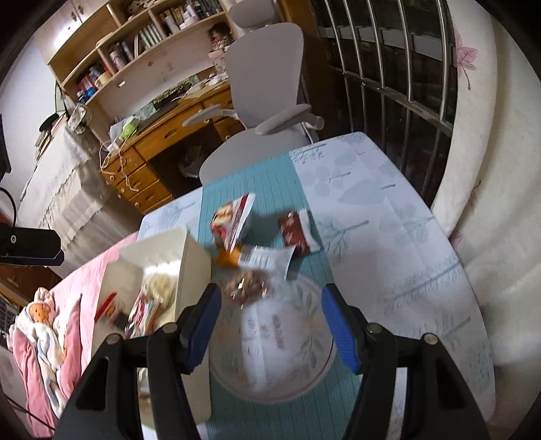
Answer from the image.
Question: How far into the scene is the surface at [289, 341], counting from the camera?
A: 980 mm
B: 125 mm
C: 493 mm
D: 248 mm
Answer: D

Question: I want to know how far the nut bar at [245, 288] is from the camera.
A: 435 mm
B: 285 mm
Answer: B

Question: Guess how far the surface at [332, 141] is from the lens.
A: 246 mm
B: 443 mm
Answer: B

